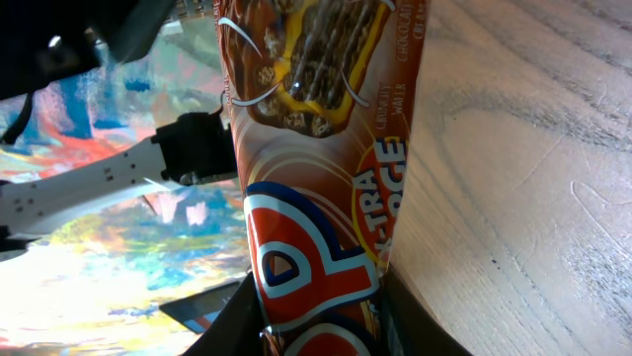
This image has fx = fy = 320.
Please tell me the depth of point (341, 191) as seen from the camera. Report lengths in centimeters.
6.4 centimeters.
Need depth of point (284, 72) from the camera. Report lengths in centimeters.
6.1 centimeters.
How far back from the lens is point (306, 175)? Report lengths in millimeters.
63 millimeters.
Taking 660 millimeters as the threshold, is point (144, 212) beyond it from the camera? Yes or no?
Yes.
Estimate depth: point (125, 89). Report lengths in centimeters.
91.7 centimeters.
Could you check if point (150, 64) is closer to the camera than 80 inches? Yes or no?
Yes.
